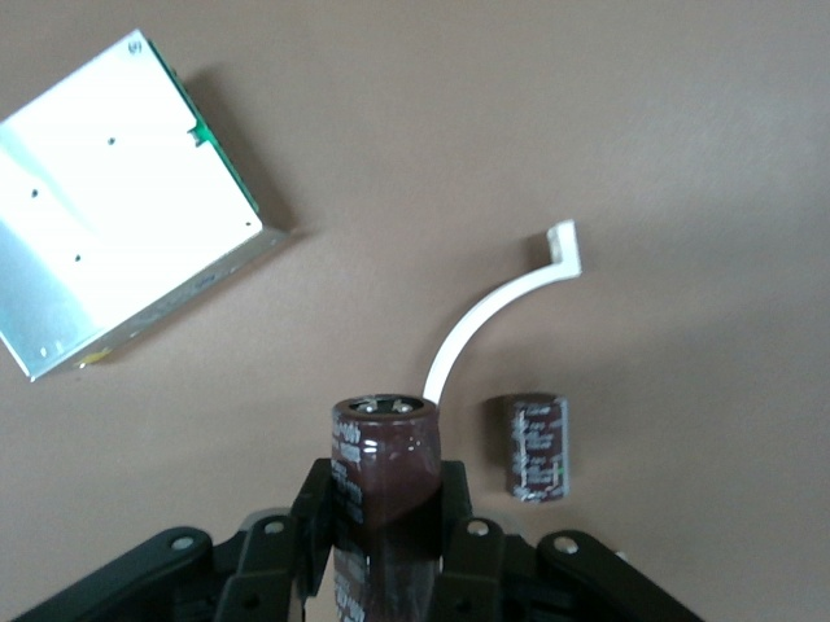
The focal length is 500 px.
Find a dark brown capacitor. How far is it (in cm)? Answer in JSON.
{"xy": [537, 415], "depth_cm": 22.9}
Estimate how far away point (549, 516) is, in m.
0.265
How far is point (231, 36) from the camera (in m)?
0.248
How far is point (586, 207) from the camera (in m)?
0.250
